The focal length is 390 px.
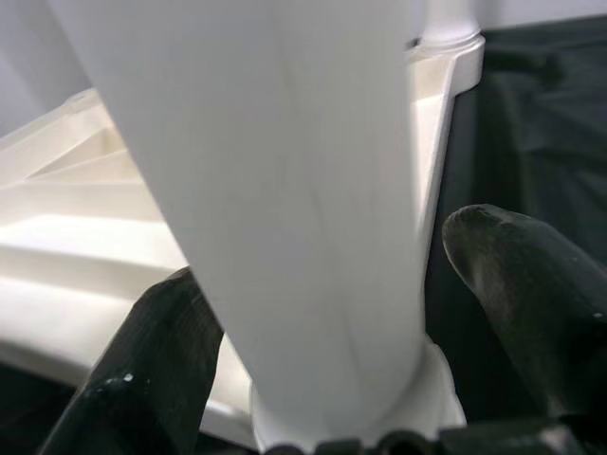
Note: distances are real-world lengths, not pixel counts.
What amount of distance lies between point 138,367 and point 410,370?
0.056 metres

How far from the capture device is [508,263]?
71mm

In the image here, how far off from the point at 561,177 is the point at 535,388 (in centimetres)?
24.4

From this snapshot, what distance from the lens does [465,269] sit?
0.090 meters

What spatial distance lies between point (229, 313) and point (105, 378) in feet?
0.068

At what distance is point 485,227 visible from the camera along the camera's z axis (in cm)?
8.2

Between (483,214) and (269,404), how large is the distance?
63mm

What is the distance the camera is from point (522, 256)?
2.74 inches

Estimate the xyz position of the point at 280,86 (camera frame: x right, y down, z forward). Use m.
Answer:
(-0.003, -0.016, 0.045)

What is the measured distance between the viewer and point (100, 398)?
0.057 meters

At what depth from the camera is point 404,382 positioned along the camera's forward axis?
0.083m

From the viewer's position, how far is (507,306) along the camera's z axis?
70mm

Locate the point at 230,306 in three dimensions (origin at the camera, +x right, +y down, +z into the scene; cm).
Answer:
(-1.2, 1.4, 6.4)

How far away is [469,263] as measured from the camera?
3.38 inches

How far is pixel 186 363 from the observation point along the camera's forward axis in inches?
2.70

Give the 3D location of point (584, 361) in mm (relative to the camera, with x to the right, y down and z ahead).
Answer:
(42, 21, 58)
